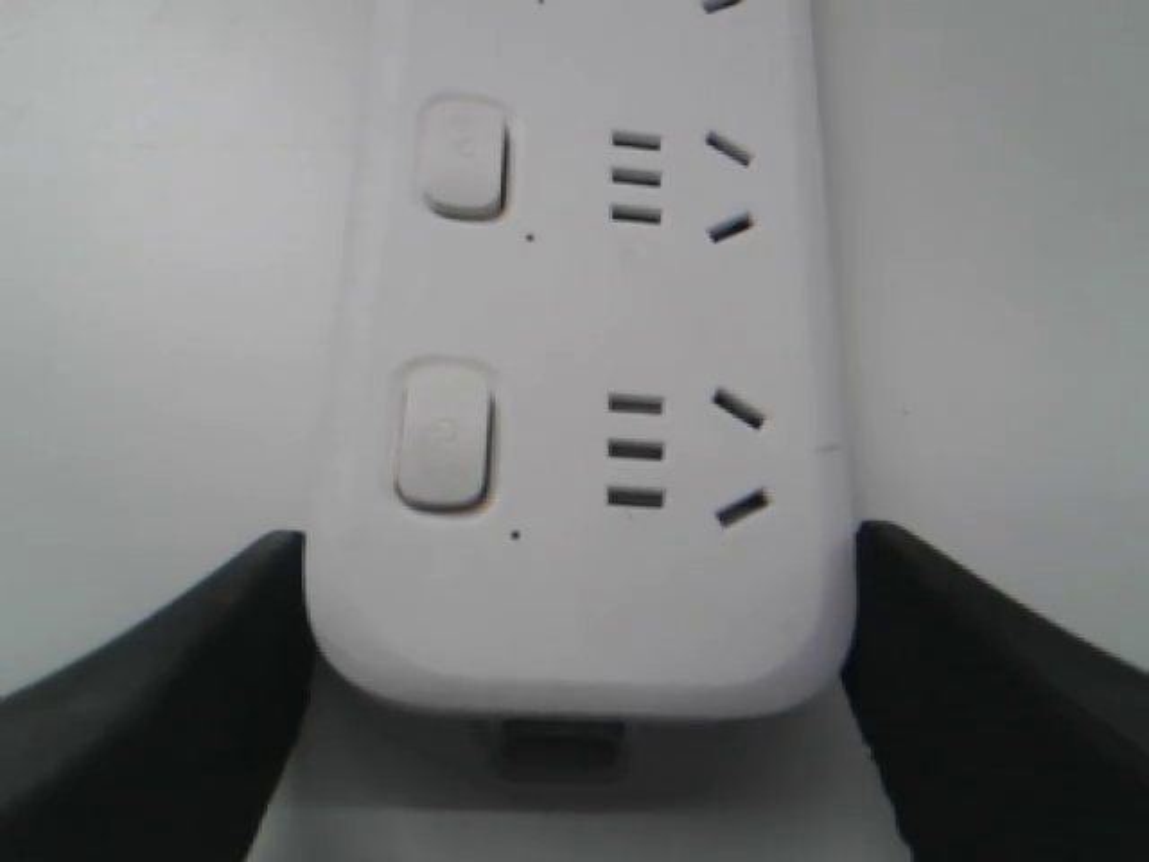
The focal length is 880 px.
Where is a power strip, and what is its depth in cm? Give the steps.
Location: (584, 507)
Endpoints: (336, 359), (833, 359)
Size in the image = 833 - 336 = 497 px
True size ≈ 6.9 cm
Depth = focal length · true size / size in the image = 880 · 6.9 / 497 = 12.2 cm
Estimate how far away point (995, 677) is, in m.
0.085
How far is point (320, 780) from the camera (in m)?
0.125
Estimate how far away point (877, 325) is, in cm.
16.2
